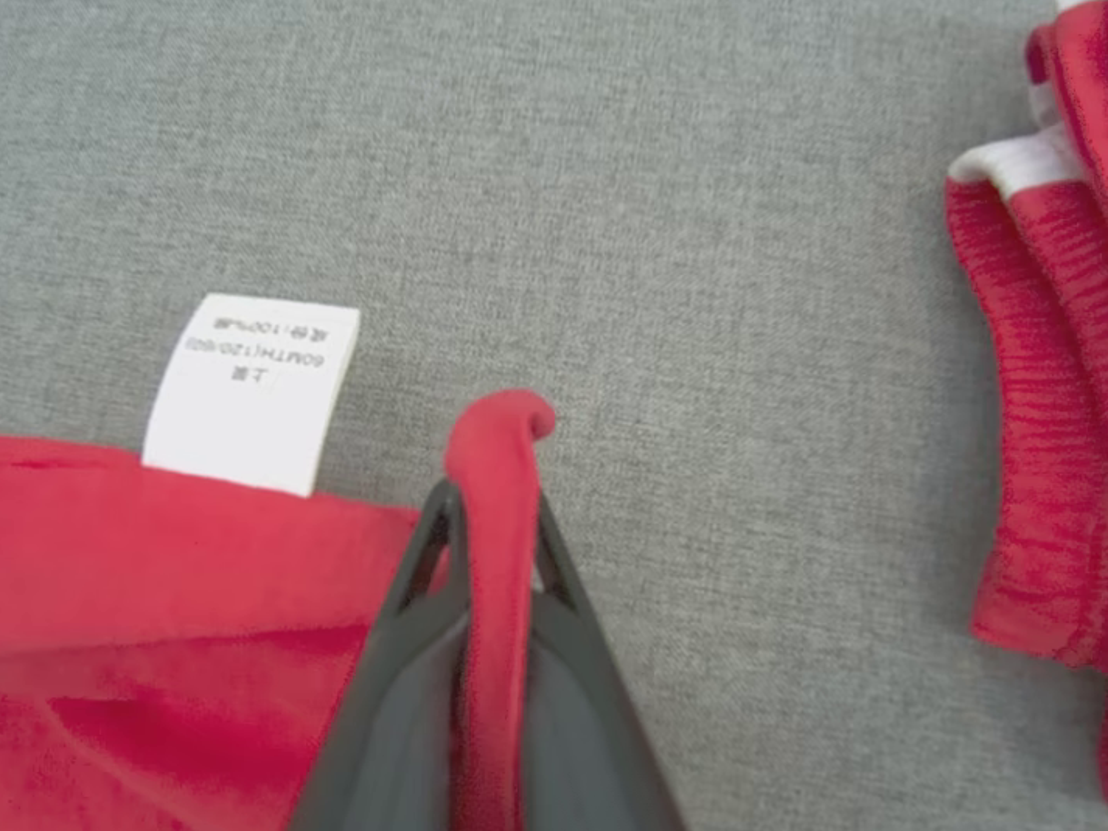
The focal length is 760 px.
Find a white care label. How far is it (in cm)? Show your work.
Pixel: (254, 392)
Opposite edges: (168, 365), (333, 409)
Size in the image = √((333 - 168)² + (409 - 365)²) = 171 px
Actual size ≈ 2.6 cm
Depth = focal length · actual size / size in the image = 760 · 2.6 / 171 = 11.6 cm
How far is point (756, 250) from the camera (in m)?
0.16
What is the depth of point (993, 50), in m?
0.17
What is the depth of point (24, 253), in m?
0.18
